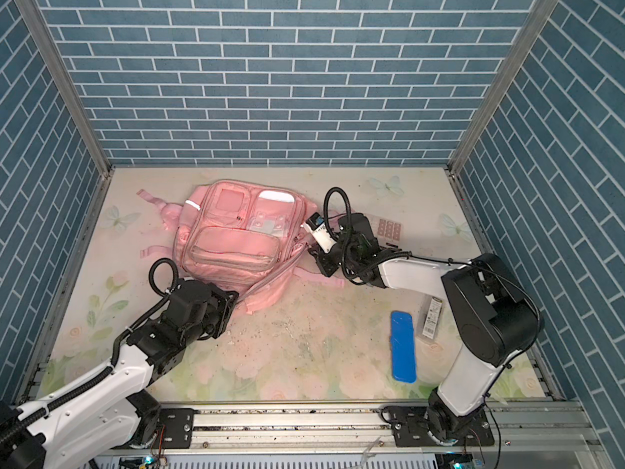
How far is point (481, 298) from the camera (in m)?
0.502
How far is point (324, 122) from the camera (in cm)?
113.4
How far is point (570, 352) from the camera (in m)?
0.812
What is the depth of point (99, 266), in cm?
100.1
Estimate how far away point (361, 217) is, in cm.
77.6
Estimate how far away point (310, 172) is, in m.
1.234
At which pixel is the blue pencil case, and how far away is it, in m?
(402, 351), 0.854 m
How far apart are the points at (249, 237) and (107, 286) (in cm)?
39.2
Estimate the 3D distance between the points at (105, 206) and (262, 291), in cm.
60.1
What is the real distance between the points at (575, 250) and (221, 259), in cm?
78.3
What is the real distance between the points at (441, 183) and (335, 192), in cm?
62.2
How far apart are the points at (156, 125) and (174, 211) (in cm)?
28.0
